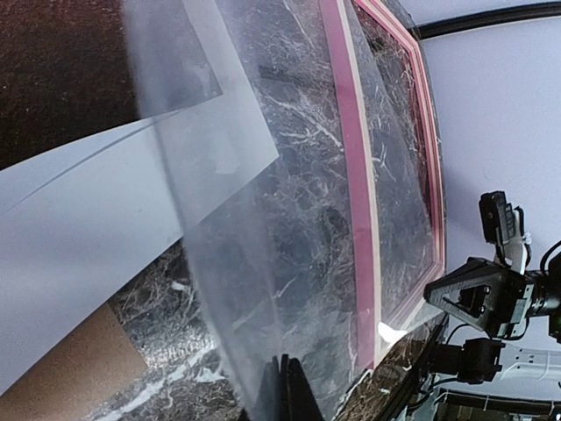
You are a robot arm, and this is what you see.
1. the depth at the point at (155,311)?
126 millimetres.
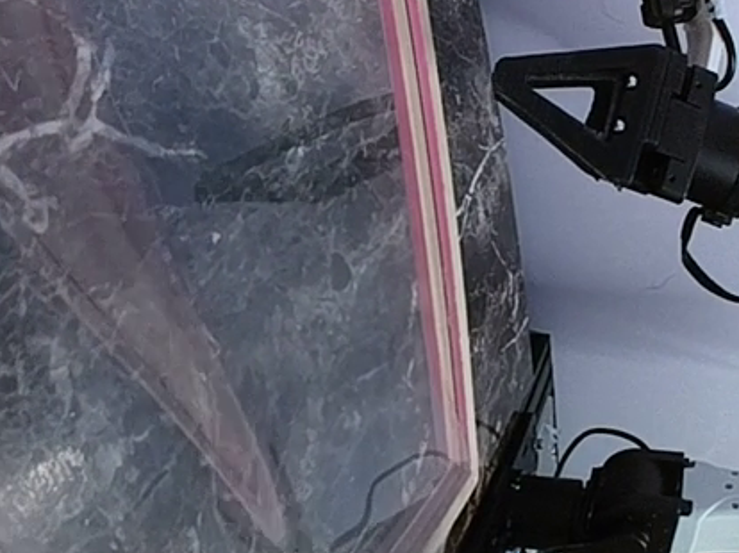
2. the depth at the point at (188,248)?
182 millimetres.
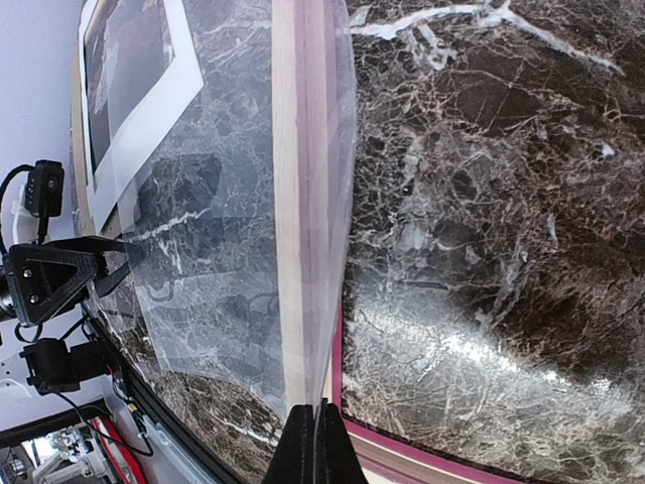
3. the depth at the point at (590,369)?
87 millimetres.
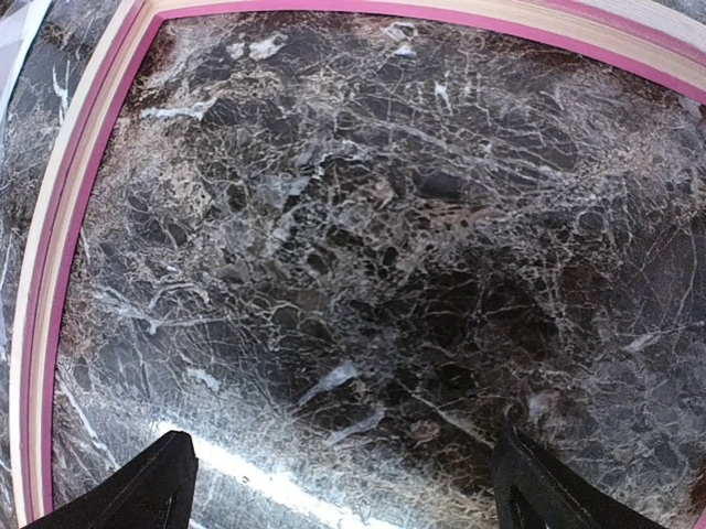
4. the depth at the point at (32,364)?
148 millimetres.
